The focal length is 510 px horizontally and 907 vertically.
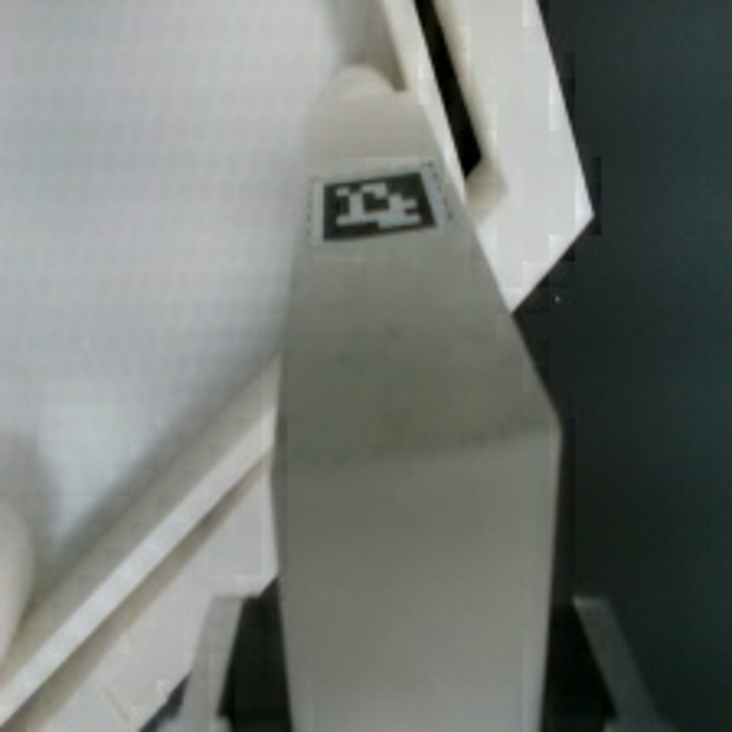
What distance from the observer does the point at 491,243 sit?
155mm

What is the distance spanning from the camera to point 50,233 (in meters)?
0.169

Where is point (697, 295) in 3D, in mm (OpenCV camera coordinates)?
(124, -14, 197)

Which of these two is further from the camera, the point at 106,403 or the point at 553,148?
the point at 106,403

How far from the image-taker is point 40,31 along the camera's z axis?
0.156 m

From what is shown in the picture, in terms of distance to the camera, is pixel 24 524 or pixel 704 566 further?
pixel 704 566

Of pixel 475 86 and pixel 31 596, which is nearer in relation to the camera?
pixel 475 86

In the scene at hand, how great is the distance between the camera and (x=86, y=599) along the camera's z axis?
172 mm

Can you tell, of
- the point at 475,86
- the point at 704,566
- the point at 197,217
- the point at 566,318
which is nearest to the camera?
the point at 475,86

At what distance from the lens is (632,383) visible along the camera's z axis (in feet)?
0.665

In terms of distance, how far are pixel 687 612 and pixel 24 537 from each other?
0.270 meters

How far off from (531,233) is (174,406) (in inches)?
4.95

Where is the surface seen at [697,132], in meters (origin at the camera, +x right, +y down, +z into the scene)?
(0.115, -0.045, 0.183)

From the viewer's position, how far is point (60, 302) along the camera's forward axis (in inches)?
6.84

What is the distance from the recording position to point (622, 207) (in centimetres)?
18.7

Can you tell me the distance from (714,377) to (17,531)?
0.264m

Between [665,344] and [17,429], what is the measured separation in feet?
0.783

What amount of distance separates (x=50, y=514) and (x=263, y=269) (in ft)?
0.310

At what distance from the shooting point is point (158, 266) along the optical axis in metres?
0.174

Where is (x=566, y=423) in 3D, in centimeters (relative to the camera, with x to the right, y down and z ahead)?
(7.7, 1.4, 20.4)

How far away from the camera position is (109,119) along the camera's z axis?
0.163 m

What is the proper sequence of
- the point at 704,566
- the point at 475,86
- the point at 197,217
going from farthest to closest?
the point at 704,566
the point at 197,217
the point at 475,86

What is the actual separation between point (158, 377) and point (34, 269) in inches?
1.69
